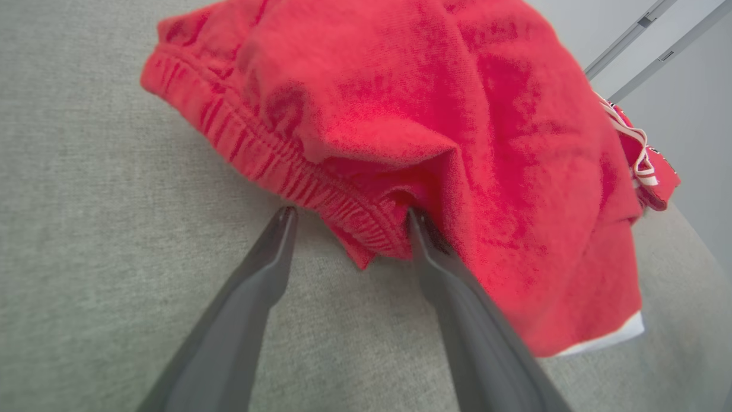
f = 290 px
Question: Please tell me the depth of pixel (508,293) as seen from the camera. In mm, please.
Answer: From the lens, pixel (508,293) is about 103 millimetres away.

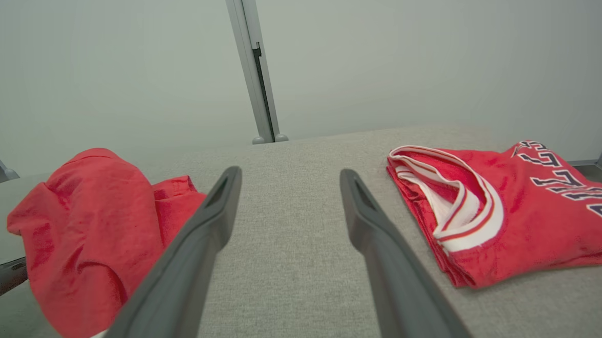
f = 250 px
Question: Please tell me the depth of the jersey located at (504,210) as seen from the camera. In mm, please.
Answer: From the lens, the jersey located at (504,210) is about 223 millimetres away.

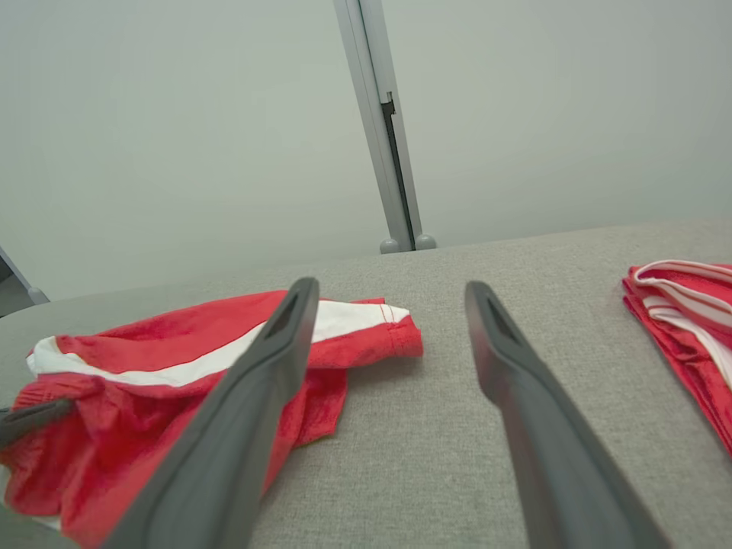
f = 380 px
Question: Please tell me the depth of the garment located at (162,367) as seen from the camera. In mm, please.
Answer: From the lens, the garment located at (162,367) is about 272 millimetres away.

